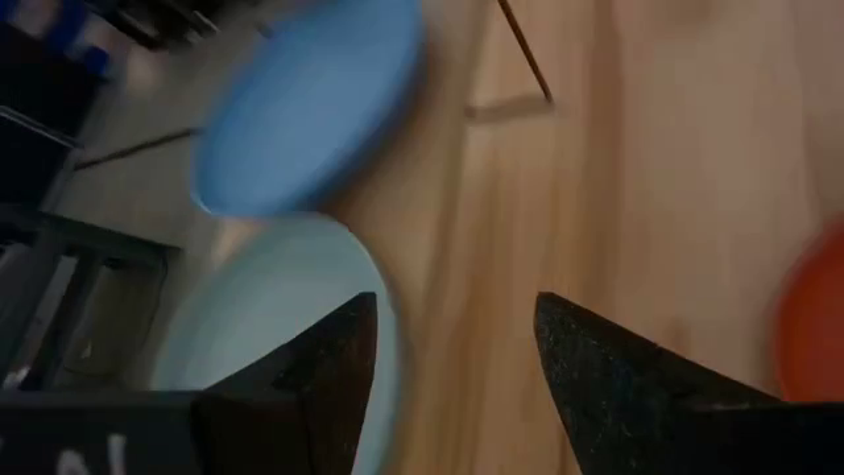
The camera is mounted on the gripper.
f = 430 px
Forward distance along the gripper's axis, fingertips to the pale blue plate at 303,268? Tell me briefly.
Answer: 14.2cm.
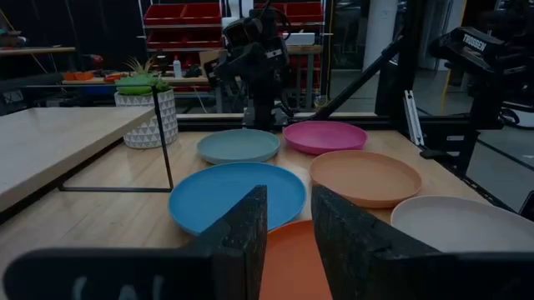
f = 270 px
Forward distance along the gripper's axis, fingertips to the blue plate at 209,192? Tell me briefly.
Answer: 29.0cm.
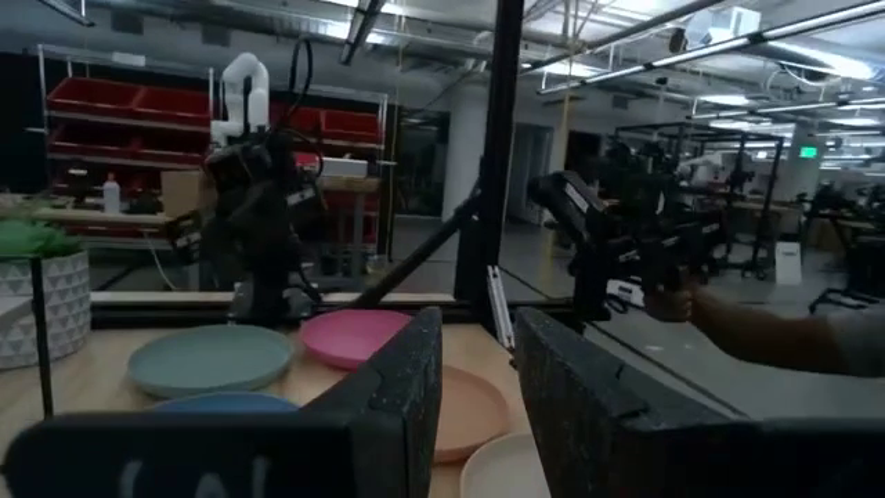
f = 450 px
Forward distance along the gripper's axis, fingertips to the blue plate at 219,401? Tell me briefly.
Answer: 27.5cm.
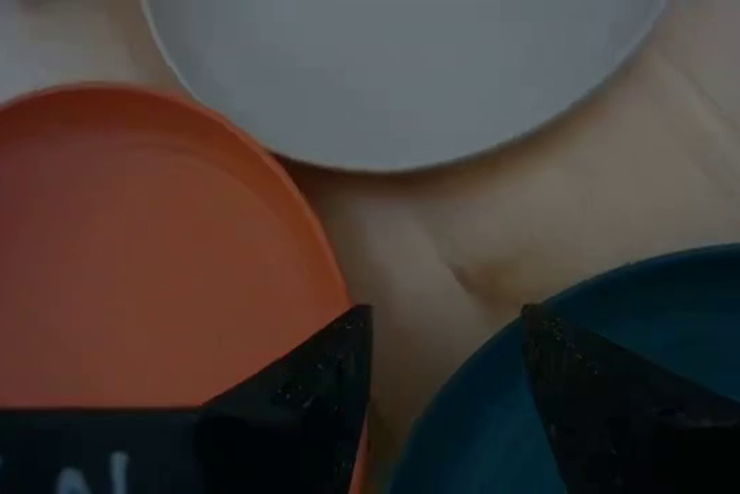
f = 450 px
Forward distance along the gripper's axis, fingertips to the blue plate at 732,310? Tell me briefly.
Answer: 1.7cm.
